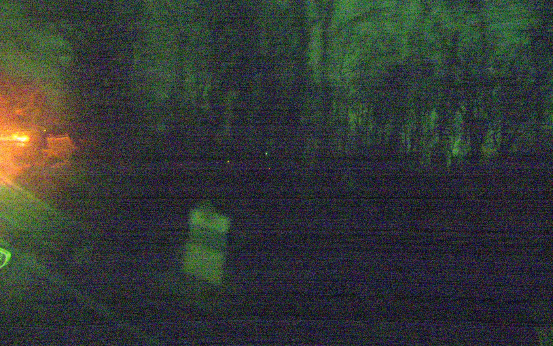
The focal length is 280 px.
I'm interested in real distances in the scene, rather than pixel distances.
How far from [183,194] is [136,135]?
161 inches

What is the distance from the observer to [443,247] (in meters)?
5.04

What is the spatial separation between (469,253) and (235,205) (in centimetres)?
502

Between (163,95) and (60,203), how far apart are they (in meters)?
7.25

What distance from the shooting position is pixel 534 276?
4.11m

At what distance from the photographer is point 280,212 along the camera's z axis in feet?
21.4

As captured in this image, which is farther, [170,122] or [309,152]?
[170,122]

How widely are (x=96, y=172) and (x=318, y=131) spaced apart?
9363 millimetres

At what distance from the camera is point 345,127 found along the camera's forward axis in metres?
6.91

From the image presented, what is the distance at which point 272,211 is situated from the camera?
6.53 meters

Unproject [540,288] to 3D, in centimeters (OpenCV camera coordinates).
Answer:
(680, 267, 736)

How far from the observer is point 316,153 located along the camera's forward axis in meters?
7.10

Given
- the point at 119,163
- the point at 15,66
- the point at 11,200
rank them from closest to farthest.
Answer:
the point at 11,200
the point at 119,163
the point at 15,66

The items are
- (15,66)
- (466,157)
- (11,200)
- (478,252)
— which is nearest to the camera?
(478,252)

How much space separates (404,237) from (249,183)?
4.16m

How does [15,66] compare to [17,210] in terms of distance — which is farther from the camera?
[15,66]

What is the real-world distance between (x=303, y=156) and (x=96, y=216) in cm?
569

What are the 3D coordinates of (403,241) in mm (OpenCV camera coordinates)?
(2663, 1243, 6023)

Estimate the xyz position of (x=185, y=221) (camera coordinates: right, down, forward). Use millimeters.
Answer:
(-2598, 1111, 8039)

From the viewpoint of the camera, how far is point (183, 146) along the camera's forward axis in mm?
11991

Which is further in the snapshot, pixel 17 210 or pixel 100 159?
pixel 100 159

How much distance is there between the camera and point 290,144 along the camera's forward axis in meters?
7.61

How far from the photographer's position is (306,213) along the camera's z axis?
620cm
